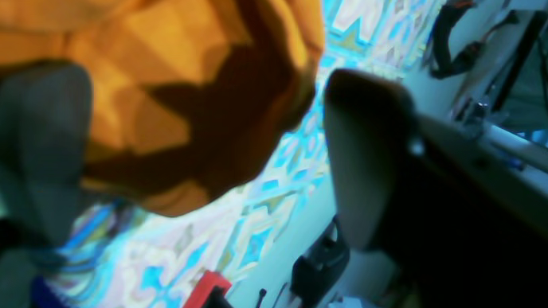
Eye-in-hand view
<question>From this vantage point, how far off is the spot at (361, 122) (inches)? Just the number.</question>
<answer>3.6</answer>
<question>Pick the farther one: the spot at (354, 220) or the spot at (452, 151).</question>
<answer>spot at (354, 220)</answer>
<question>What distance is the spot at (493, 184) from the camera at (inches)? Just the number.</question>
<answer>2.8</answer>
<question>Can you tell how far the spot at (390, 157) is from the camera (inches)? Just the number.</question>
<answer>3.3</answer>
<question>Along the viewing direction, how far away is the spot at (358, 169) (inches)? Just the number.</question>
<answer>3.7</answer>
